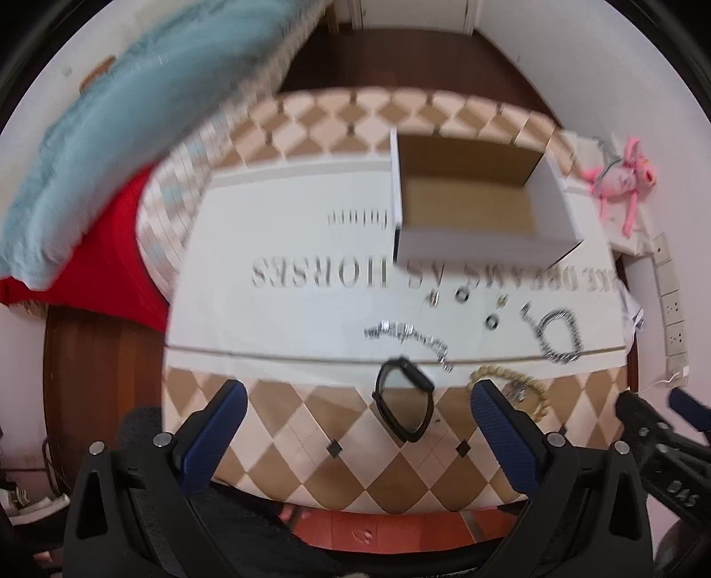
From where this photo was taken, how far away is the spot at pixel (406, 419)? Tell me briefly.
The spot at pixel (406, 419) lies at roughly 23 centimeters from the camera.
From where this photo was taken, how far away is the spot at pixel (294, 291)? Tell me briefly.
The spot at pixel (294, 291) lies at roughly 27 centimeters from the camera.
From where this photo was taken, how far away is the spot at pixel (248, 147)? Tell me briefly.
The spot at pixel (248, 147) lies at roughly 33 centimeters from the camera.
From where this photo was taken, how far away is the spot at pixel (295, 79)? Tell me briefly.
The spot at pixel (295, 79) lies at roughly 105 centimeters from the camera.
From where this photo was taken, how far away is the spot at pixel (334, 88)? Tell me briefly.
The spot at pixel (334, 88) lies at roughly 100 centimeters from the camera.
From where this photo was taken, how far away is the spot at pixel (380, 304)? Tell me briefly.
The spot at pixel (380, 304) lies at roughly 26 centimeters from the camera.
